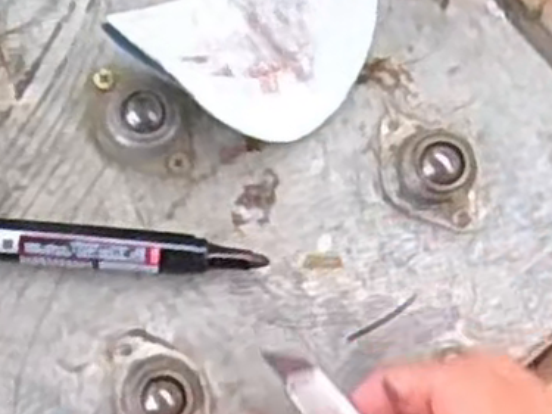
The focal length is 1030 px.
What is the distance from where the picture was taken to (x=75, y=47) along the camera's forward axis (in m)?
0.359

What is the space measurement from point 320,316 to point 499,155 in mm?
85

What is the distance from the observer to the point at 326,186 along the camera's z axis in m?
0.369

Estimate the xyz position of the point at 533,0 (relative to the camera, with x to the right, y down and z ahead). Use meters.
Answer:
(0.085, -0.070, 0.385)

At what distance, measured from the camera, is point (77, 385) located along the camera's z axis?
342 millimetres

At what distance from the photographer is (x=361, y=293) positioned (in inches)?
14.34

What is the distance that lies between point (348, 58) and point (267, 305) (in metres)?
0.088

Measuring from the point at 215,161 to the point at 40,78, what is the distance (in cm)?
6.8

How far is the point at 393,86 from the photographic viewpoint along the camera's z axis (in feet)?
1.236

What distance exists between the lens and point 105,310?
344mm

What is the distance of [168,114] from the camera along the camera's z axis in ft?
1.141

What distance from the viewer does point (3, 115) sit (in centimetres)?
35.1

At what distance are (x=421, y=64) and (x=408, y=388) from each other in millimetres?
127

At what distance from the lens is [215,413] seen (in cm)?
35.0

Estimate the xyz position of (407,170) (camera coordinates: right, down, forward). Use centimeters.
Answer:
(4.2, -1.2, 36.1)

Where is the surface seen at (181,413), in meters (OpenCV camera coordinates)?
(-0.030, 0.067, 0.333)

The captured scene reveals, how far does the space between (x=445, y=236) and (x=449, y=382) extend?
0.083 metres

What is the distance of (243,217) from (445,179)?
0.218 ft
